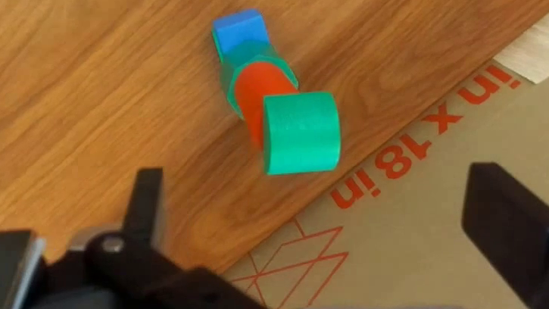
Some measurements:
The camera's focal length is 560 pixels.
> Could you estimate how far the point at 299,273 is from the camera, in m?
Around 0.412 m.
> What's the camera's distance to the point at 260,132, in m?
Around 0.249 m.
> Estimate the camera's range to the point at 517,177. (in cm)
Around 35.6 cm.
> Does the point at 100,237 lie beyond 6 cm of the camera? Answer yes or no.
Yes.
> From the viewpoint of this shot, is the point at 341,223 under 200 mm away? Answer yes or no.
No.
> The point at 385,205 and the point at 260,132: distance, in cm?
Around 18.0 cm.
